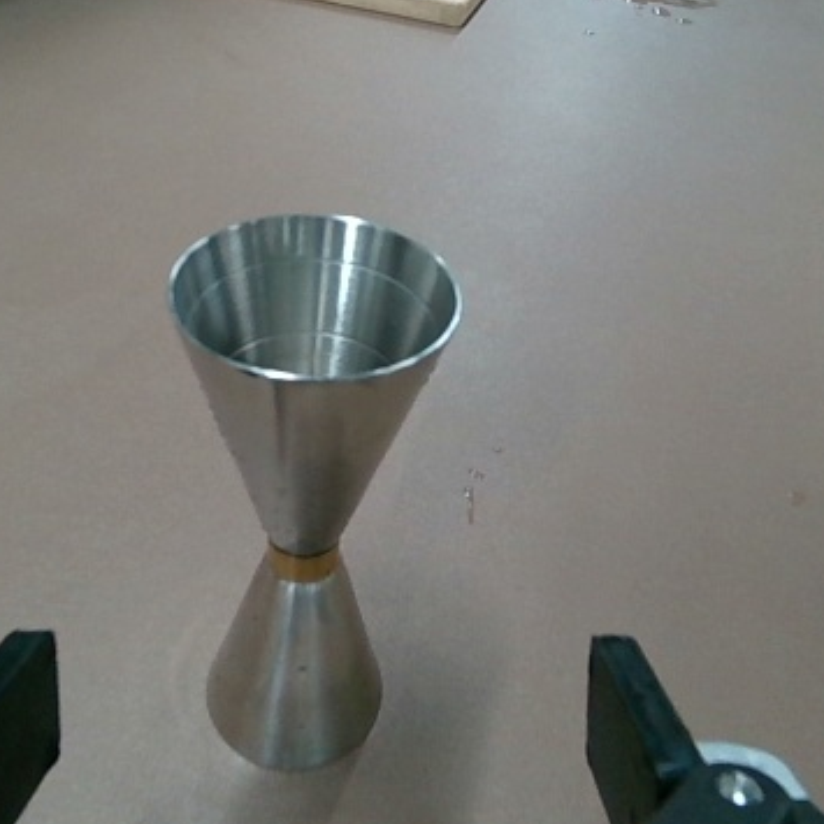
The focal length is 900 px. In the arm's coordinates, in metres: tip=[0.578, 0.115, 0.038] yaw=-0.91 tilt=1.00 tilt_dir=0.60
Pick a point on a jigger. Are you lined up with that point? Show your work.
Jigger: pixel (309, 479)
Spot straight below the gripper: (319, 786)
Gap right in the picture ~ -0.005 m
Gap up in the picture ~ 0.010 m
Picture right, in the arm's axes = (cos(yaw), sin(yaw)) = (cos(-0.91), sin(-0.91)) = (0.614, -0.790)
Picture up, in the arm's axes = (-sin(yaw), cos(yaw)) = (0.790, 0.614)
Move = gap right * picture right + gap up * picture up = -0.005 * (0.614, -0.790) + 0.010 * (0.790, 0.614) = (0.005, 0.010) m
Goal = tip + move = (0.578, 0.115) + (0.005, 0.010) = (0.583, 0.125) m
Length of the move = sqrt(0.005**2 + 0.010**2) = 0.011 m
Lined up (within 0.02 m)? 0.011 < 0.02, so yes
